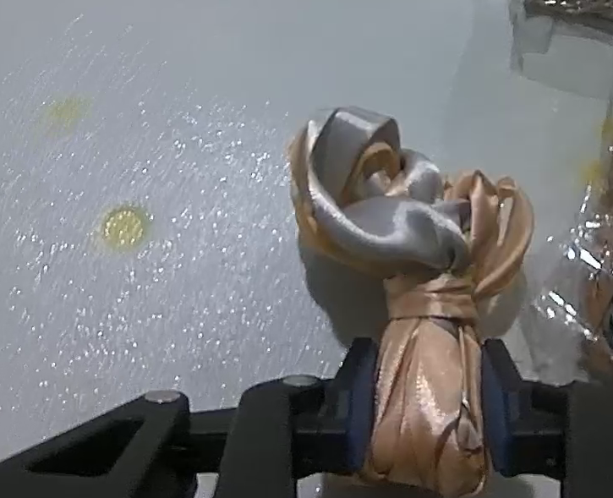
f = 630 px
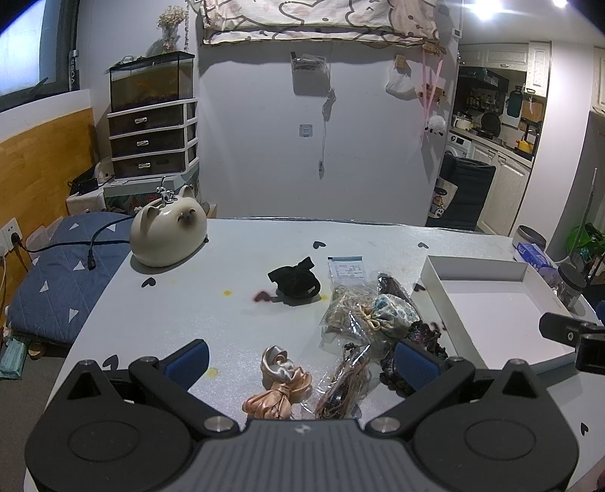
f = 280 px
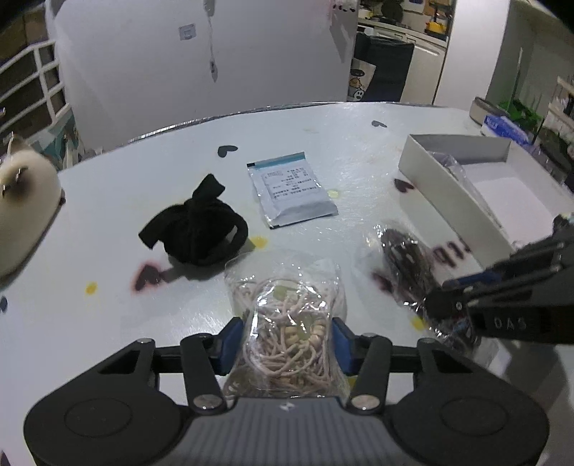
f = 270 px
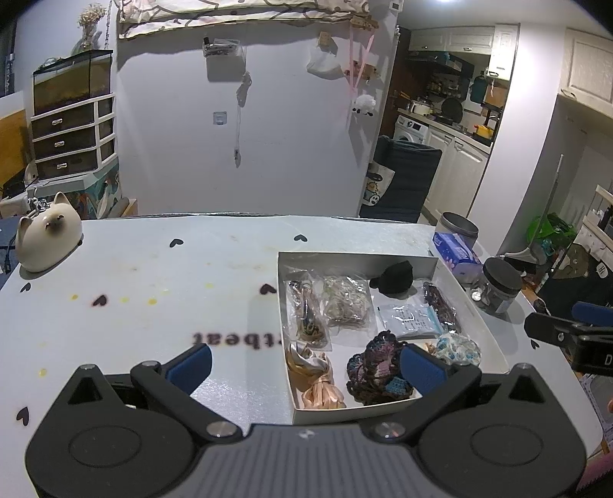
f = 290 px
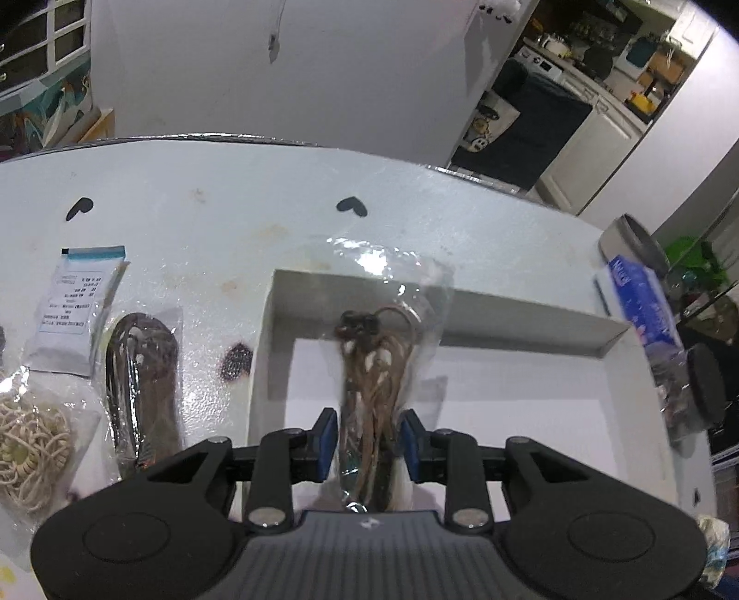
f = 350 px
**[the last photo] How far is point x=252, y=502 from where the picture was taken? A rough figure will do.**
about 6 cm

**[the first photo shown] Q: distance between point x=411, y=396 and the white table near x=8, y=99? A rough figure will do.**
about 18 cm

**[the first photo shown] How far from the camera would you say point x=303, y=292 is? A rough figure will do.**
about 18 cm

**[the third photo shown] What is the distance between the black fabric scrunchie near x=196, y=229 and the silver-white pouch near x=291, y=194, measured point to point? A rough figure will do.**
about 11 cm

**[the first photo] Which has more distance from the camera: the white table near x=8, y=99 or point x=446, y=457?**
the white table near x=8, y=99

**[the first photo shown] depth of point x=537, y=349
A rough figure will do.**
about 17 cm

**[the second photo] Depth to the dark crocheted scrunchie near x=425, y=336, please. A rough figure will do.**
about 33 cm

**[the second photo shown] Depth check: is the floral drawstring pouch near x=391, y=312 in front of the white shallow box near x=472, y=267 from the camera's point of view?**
yes

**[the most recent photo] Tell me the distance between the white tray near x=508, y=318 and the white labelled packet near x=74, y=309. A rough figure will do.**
about 31 cm

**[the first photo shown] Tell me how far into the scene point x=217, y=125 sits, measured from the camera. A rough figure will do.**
about 21 cm

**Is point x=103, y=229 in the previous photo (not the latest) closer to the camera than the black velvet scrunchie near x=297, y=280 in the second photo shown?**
no

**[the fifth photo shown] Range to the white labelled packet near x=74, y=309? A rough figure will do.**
about 17 cm

